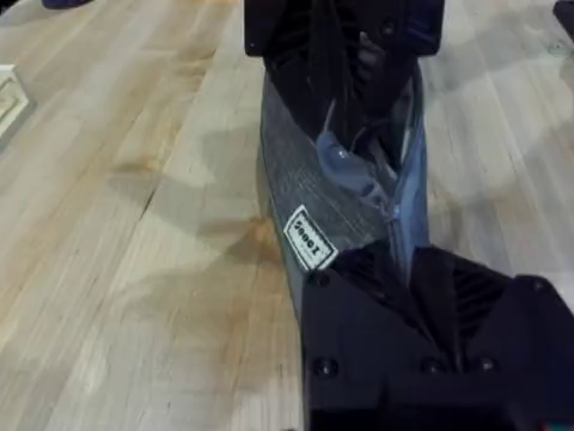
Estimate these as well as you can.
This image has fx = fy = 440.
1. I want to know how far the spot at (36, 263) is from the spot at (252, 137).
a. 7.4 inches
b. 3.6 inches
a. 7.4 inches
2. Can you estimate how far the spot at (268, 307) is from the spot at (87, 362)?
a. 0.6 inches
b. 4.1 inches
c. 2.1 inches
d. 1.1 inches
b. 4.1 inches
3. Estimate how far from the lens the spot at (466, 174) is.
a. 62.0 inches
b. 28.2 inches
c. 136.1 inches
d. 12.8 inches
d. 12.8 inches
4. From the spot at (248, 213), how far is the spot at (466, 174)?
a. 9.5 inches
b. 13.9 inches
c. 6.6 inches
c. 6.6 inches
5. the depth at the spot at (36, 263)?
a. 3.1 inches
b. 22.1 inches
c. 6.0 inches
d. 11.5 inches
d. 11.5 inches
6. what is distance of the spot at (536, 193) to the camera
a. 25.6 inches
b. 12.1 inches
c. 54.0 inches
b. 12.1 inches
